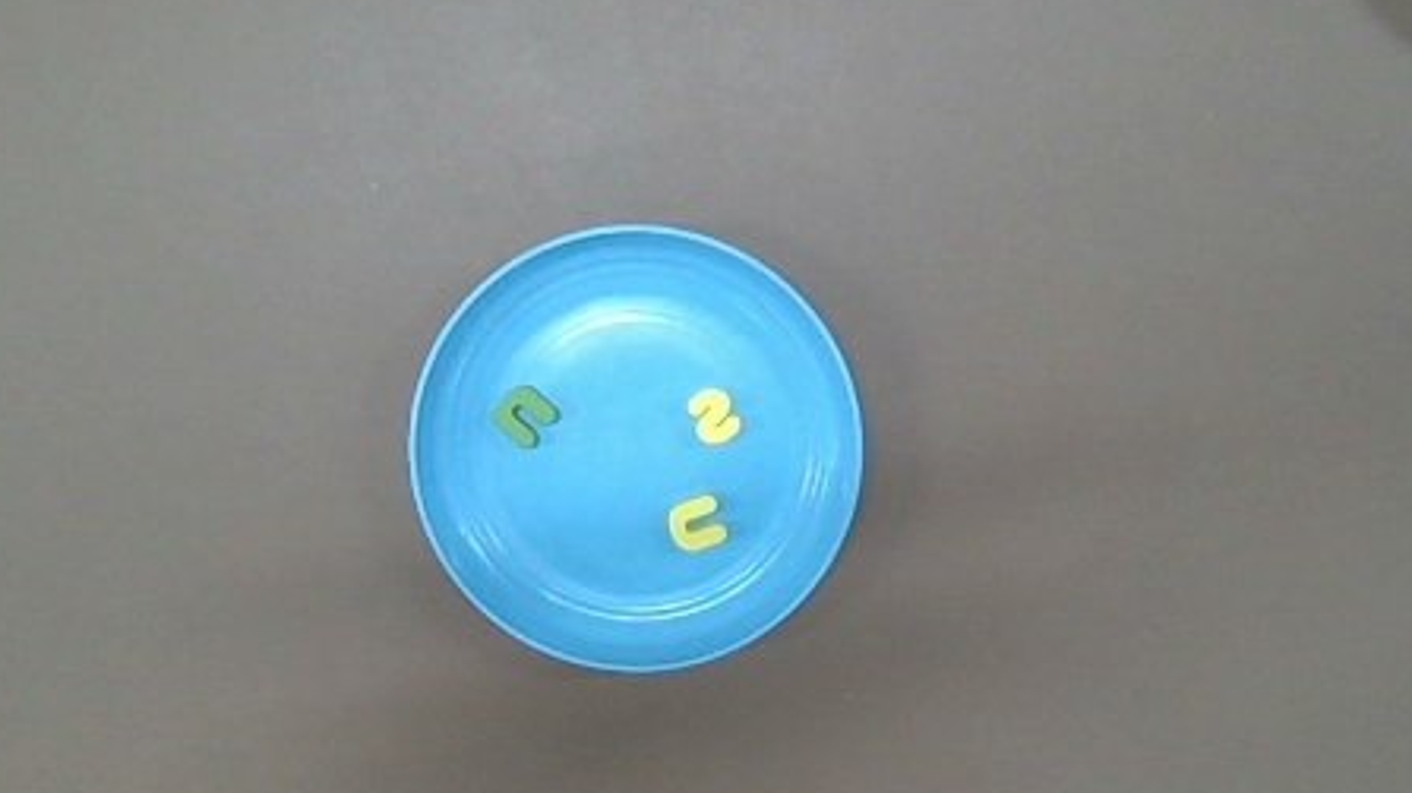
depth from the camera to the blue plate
55.9 centimeters.
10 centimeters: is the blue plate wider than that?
Yes.
